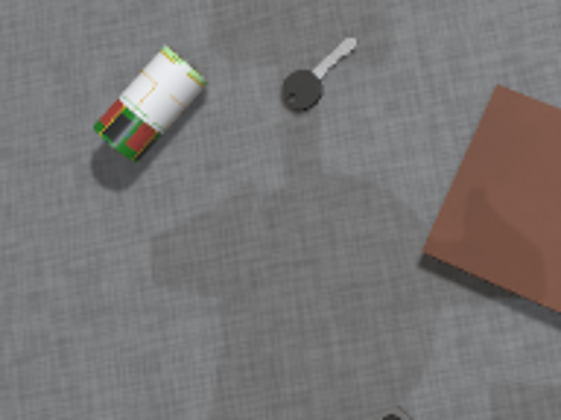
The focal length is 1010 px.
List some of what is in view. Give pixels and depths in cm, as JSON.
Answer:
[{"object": "tile", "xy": [547, 205], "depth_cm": 42.4}]

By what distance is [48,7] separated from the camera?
0.516 metres

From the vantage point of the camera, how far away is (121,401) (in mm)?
471

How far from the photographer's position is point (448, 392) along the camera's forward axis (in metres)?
0.431

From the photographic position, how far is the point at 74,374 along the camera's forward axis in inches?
18.87
